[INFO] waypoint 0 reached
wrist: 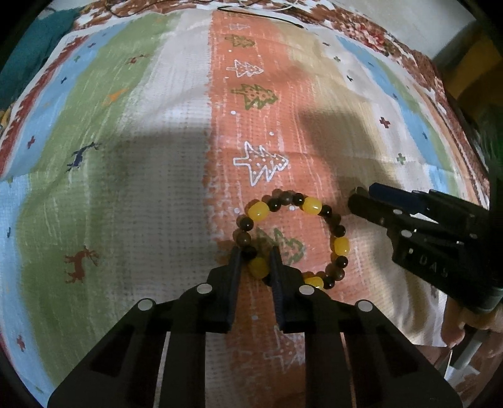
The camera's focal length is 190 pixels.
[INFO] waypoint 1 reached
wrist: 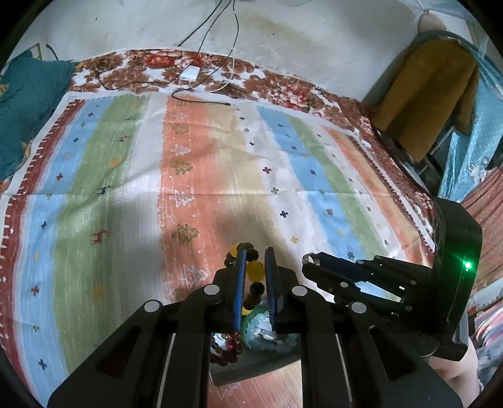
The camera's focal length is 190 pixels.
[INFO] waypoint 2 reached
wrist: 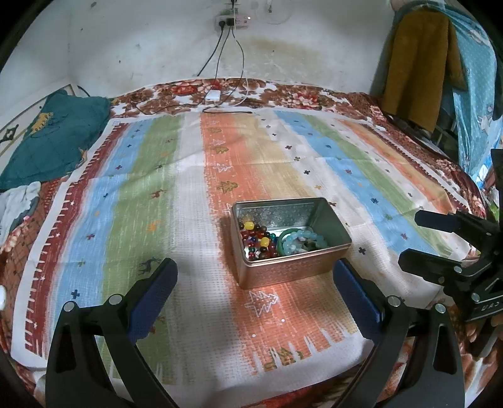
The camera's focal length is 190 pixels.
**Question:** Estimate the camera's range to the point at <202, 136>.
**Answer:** About 520mm

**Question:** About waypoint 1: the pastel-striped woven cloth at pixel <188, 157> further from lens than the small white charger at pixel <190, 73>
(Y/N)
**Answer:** N

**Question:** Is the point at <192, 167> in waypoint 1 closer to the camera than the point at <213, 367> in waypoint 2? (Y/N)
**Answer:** N

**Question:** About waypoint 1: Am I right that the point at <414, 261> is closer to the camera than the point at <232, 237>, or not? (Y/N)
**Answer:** N

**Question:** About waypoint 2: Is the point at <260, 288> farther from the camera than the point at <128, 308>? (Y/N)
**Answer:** Y

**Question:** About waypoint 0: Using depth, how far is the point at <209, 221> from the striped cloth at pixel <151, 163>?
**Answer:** About 59mm

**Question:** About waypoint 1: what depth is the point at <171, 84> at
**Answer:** About 544mm

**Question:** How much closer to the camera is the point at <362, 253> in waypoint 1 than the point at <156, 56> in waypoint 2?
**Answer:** 290mm

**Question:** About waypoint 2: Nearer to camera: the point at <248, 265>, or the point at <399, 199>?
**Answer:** The point at <248, 265>

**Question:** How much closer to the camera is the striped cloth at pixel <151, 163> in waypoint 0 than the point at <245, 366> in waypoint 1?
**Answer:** 73mm

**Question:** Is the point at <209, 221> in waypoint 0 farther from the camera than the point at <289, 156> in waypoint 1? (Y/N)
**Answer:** N

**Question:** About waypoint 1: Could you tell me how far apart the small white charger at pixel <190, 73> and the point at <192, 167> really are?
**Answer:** About 537mm

